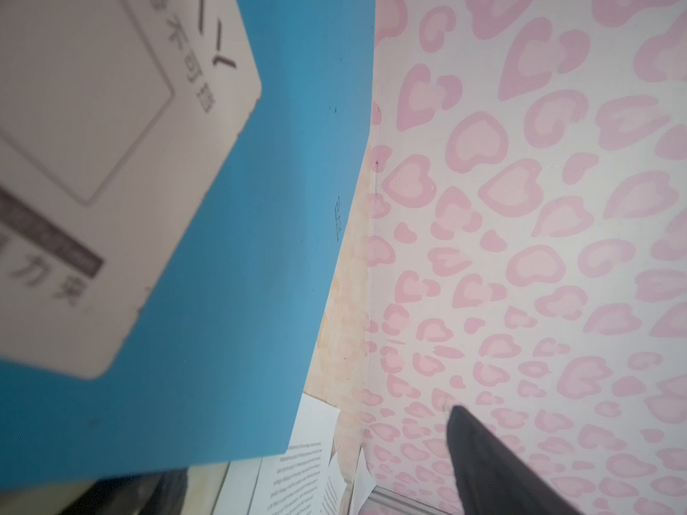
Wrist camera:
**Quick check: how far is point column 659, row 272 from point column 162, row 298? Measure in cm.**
57.4 centimetres

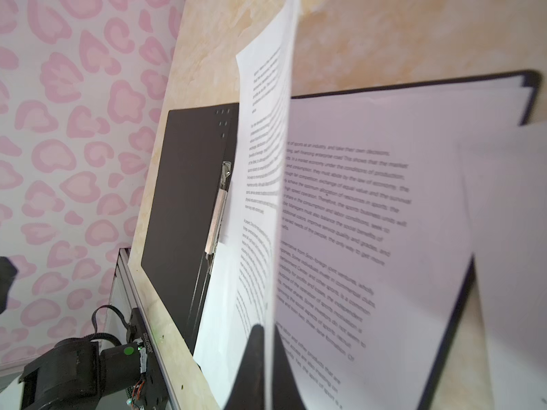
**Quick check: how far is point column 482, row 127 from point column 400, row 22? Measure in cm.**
9.0 centimetres

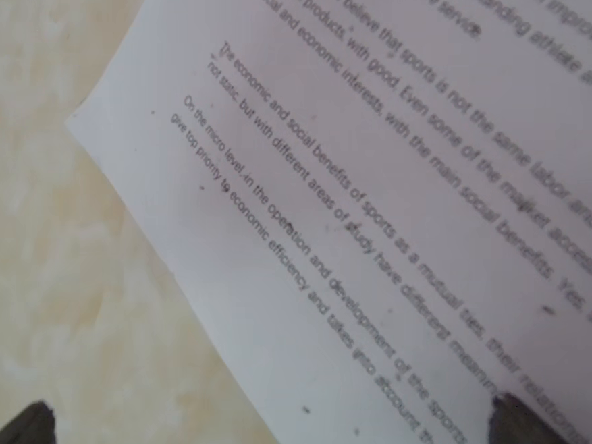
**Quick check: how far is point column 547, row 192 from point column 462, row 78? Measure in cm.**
2.9 centimetres

